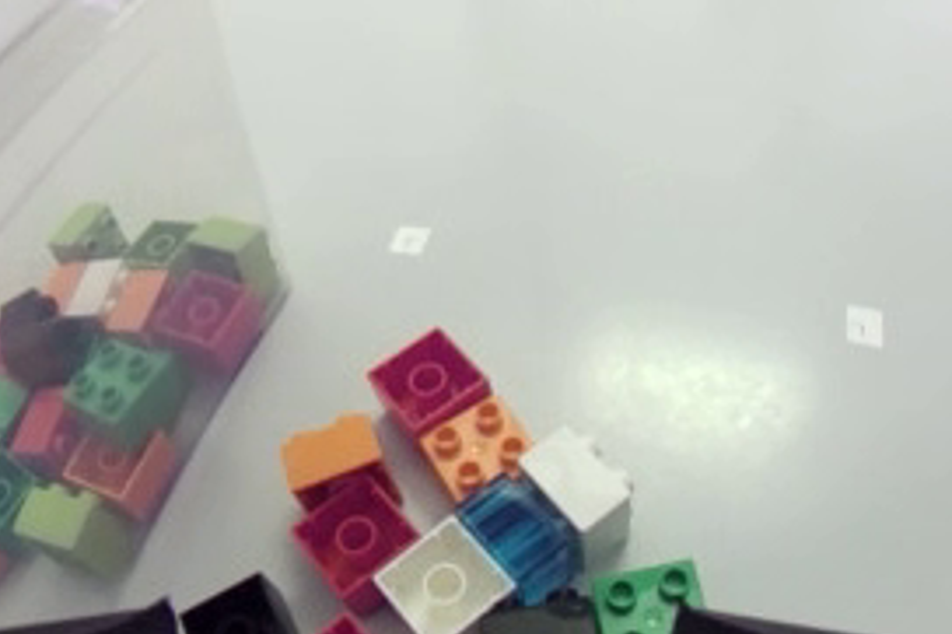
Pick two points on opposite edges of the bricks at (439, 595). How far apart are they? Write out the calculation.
Real span ~ 3.1 cm
Edge pixels: (407, 625), (485, 554)
Span in pixels = sqrt((485 - 407)**2 + (625 - 554)**2) = 105 px
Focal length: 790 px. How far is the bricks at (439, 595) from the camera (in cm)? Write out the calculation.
Distance from the camera = focal length * real span / span in pixels = 790 * 3.1 / 105 = 23.3 cm
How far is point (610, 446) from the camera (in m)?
0.27
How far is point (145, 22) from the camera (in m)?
0.20
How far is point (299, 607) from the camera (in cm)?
26.3
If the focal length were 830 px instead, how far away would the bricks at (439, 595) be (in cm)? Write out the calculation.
Distance from the camera = focal length * real span / span in pixels = 830 * 3.1 / 105 = 24.5 cm
